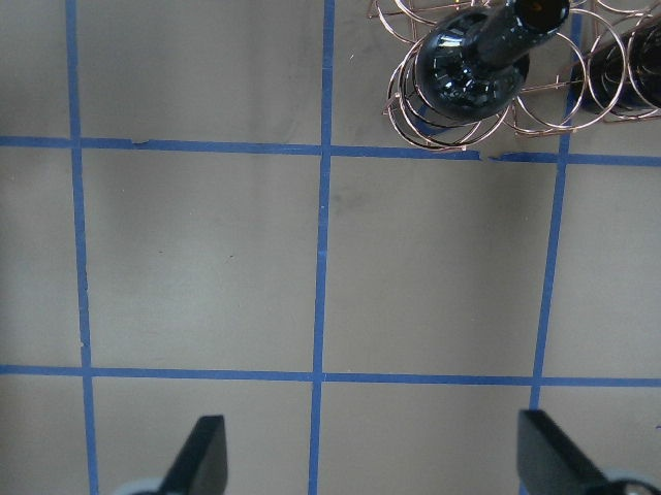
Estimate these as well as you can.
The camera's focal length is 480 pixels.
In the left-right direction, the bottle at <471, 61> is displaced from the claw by 7cm right.
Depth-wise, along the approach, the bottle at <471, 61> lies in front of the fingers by 14cm.
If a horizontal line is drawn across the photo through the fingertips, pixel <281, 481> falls below it.
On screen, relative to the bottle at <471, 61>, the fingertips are lower.
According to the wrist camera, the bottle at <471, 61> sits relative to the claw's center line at 16cm up.
